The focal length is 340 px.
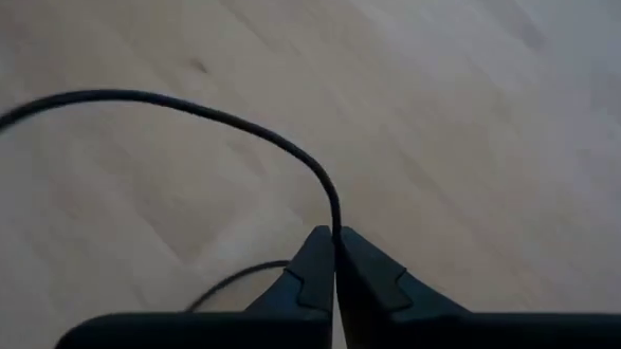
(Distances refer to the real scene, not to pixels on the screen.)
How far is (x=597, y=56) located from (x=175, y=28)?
19.0cm

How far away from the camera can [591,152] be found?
14.7cm

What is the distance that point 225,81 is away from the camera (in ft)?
0.483

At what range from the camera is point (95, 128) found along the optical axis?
0.141m

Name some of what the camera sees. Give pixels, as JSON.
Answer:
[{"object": "thin wire", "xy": [333, 217]}]

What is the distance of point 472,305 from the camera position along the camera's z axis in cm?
13.2

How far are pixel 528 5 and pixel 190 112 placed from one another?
16.1cm

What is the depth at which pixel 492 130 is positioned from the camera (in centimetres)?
14.8

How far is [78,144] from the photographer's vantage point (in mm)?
139

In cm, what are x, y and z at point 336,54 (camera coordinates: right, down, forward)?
(1.2, -5.3, 15.2)

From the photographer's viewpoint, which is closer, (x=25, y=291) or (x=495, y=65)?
(x=25, y=291)

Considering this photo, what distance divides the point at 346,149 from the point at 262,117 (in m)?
0.037

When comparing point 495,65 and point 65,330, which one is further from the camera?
point 495,65

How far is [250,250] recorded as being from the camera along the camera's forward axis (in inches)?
5.24

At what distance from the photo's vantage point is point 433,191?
0.462ft

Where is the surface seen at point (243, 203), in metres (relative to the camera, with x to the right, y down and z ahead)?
(-0.026, 0.012, 0.137)

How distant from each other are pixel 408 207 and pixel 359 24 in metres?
0.084
